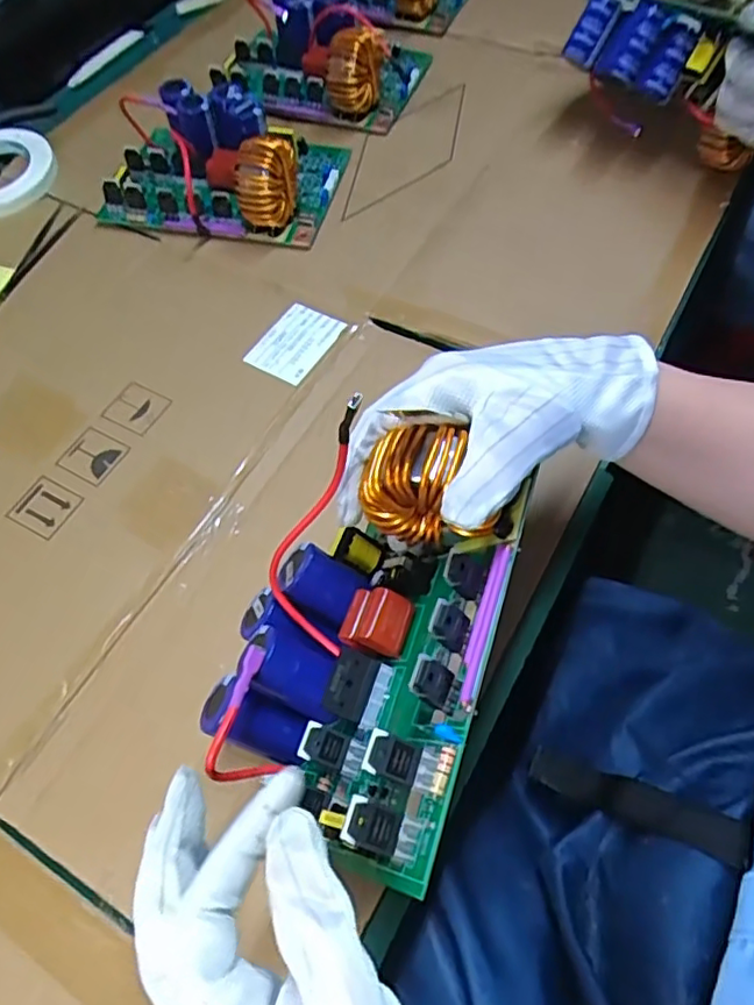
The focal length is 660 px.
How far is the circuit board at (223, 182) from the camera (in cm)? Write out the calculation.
Opposite edges: (125, 148), (344, 174)
Real size ≈ 19.0 cm
Size in pixels = √((344 − 125)² + (174 − 148)²) = 221 px
Depth = focal length × real size / size in pixels = 660 × 19.0 / 221 = 56.7 cm
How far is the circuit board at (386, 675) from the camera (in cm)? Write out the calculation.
Opposite edges: (453, 422), (331, 843)
Real size ≈ 19.9 cm
Size in pixels = √((453 − 331)² + (843 − 422)²) = 438 px
Depth = focal length × real size / size in pixels = 660 × 19.9 / 438 = 30.0 cm
